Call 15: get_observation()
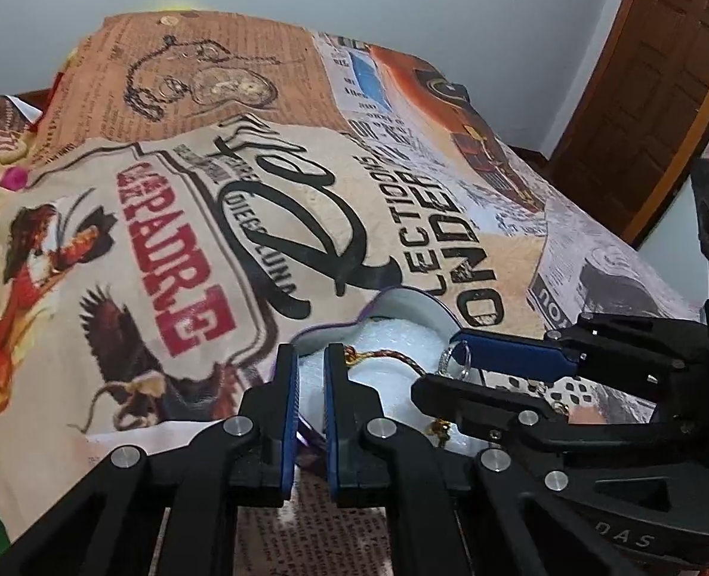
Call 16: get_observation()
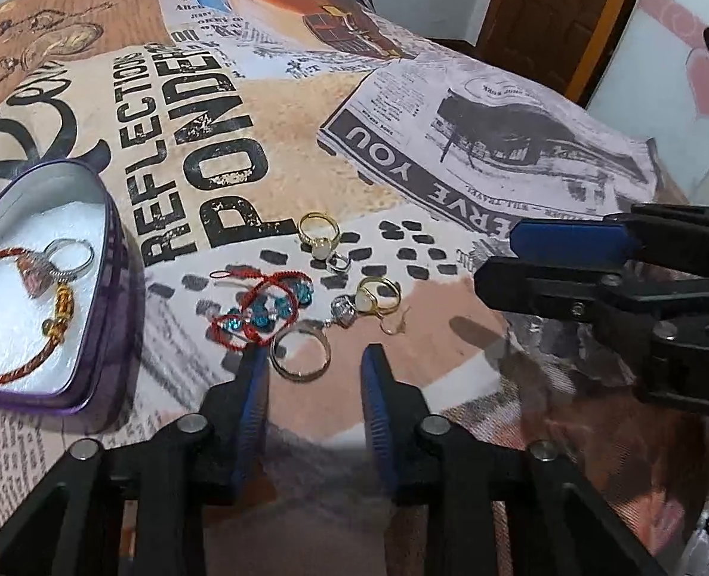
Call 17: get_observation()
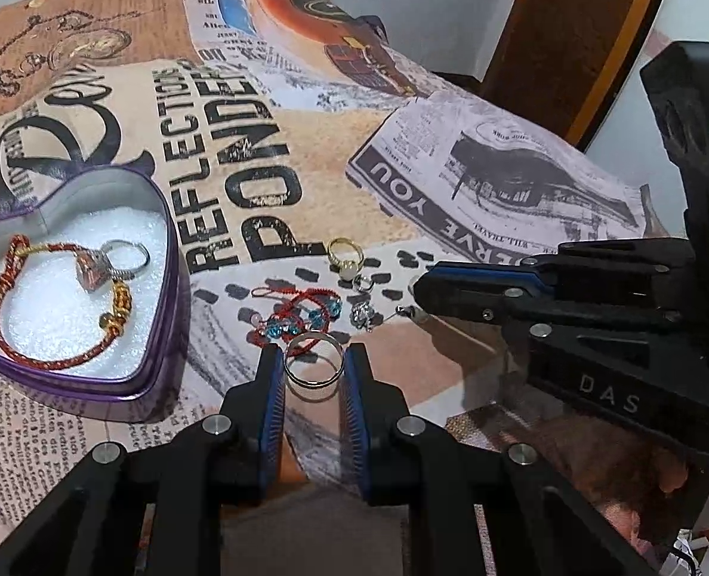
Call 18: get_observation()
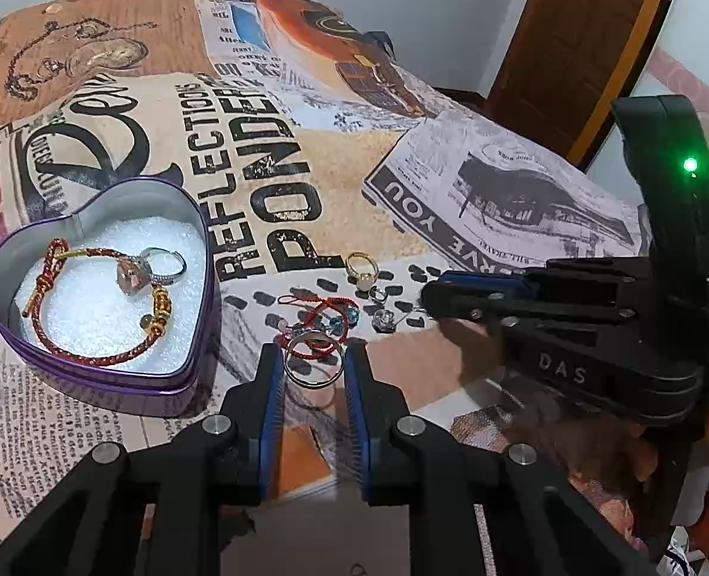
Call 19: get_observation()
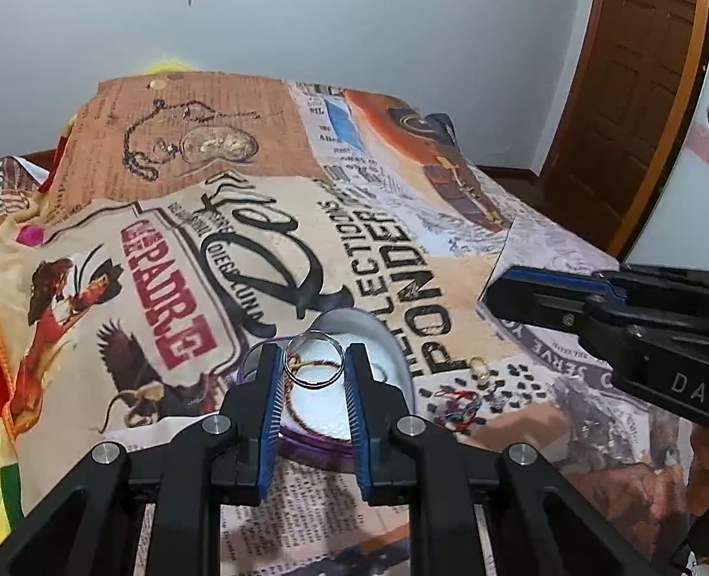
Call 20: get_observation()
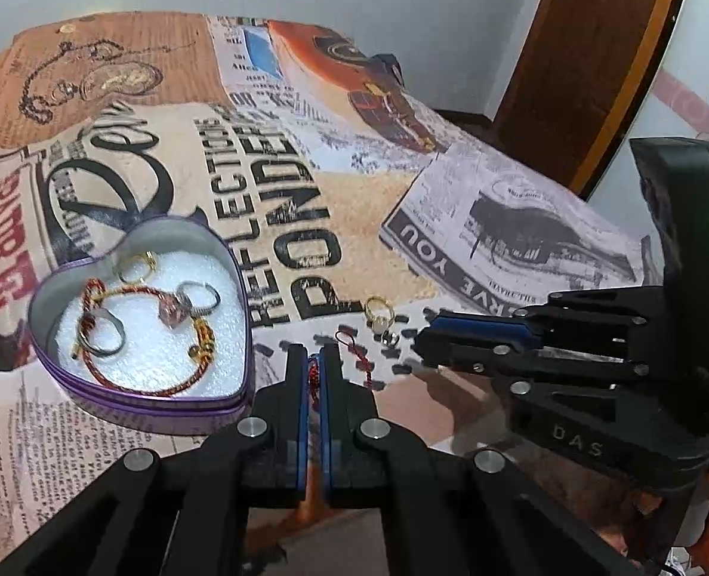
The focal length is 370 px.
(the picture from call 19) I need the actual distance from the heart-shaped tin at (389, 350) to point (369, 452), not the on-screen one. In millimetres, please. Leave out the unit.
150
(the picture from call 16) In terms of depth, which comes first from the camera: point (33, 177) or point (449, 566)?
point (449, 566)
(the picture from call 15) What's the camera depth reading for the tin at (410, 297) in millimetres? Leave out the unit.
190
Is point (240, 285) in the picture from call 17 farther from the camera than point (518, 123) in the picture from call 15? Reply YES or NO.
NO.
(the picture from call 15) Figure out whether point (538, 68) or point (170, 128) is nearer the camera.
point (170, 128)
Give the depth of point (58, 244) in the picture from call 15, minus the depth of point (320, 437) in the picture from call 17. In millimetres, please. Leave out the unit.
65
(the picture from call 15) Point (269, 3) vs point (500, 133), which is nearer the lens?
point (269, 3)
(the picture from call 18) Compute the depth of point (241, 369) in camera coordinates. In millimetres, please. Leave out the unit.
142
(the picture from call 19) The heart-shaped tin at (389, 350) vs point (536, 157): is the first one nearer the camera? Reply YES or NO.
YES.
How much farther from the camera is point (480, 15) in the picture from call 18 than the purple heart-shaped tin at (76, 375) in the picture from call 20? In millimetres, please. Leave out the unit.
1399
